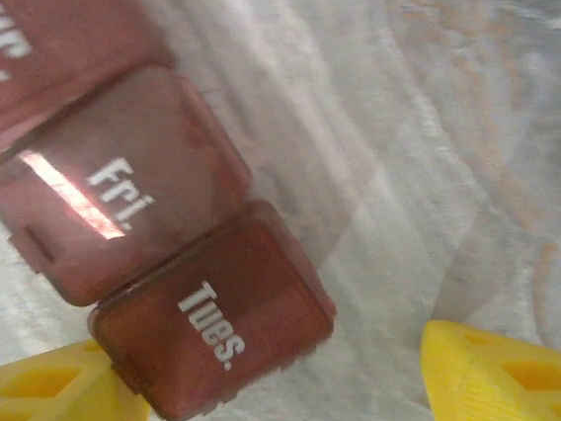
Input: If you stood behind the camera looking the way it points, which hand would be on the side of the cap @ 59,27: left or right?
(a) left
(b) right
Output: (a)
Input: Compared with the left side of the image, does the right side show less or more of the cap @ 59,27?
(a) less
(b) more
Output: (a)
